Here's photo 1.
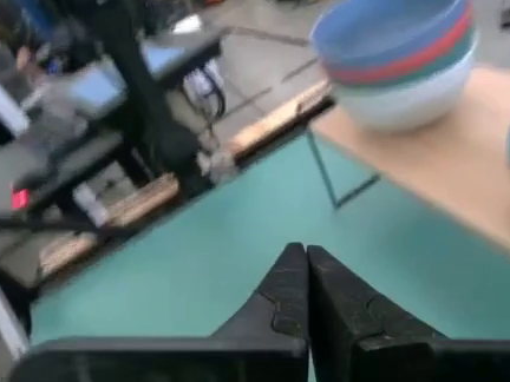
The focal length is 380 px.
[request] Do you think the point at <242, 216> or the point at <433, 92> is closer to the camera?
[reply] the point at <433, 92>
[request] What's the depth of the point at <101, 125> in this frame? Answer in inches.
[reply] 44.0 inches
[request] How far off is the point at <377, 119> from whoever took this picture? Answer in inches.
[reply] 15.2 inches
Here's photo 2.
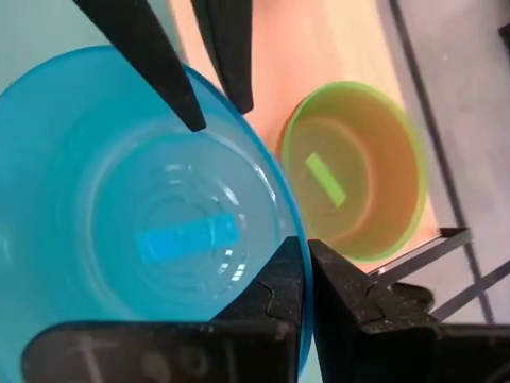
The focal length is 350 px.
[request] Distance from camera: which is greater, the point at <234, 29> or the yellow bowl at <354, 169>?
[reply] the yellow bowl at <354, 169>
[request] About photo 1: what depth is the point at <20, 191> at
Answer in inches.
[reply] 39.5 inches
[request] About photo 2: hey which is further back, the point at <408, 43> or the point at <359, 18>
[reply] the point at <408, 43>
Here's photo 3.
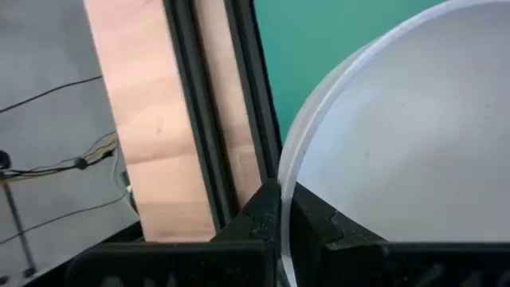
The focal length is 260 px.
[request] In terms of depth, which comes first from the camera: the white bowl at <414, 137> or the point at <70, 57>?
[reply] the white bowl at <414, 137>
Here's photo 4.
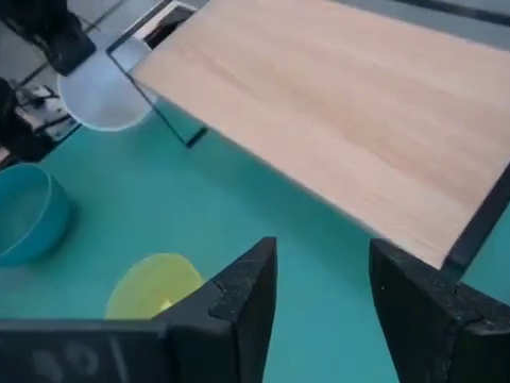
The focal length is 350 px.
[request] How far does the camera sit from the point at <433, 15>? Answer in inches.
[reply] 63.8 inches
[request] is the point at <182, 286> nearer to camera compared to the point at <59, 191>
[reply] yes
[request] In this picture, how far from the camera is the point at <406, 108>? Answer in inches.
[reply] 11.0 inches
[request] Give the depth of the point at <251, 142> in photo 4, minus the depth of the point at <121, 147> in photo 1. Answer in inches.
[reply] -29.4 inches
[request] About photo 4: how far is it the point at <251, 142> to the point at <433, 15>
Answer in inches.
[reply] 70.1 inches
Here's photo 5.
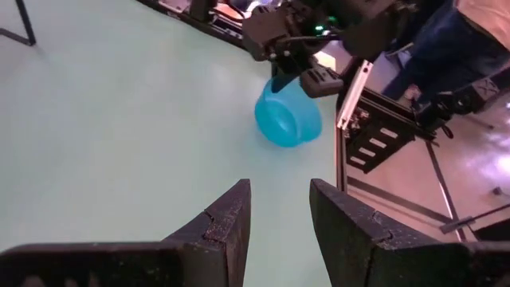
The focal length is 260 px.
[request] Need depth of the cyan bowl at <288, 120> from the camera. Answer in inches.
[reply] 17.6 inches
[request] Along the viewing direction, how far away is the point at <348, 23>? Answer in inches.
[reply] 11.1 inches
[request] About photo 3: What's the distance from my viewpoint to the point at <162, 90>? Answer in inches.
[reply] 9.7 inches
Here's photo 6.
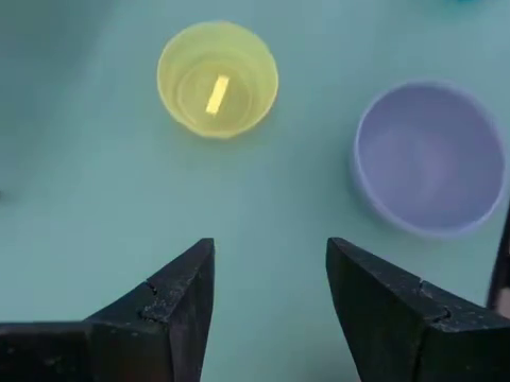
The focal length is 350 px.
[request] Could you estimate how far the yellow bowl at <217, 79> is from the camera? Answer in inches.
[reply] 15.0 inches
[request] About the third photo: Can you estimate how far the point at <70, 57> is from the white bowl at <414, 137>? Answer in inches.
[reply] 53.6 inches
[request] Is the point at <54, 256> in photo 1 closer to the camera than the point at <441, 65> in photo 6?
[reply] no
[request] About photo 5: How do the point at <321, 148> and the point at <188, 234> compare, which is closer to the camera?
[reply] the point at <188, 234>
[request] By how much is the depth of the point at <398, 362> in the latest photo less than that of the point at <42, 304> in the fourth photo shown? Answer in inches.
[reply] 16.8 inches
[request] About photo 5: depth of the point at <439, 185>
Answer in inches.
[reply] 78.9 inches
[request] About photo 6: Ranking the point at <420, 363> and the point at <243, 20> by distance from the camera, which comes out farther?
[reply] the point at <243, 20>
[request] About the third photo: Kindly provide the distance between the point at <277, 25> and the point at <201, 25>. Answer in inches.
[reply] 2.6 inches
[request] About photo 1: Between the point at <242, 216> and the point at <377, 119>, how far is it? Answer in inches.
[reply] 13.6 inches
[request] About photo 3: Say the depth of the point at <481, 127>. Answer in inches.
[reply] 4.9 inches
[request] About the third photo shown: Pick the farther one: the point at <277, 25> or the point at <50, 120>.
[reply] the point at <50, 120>
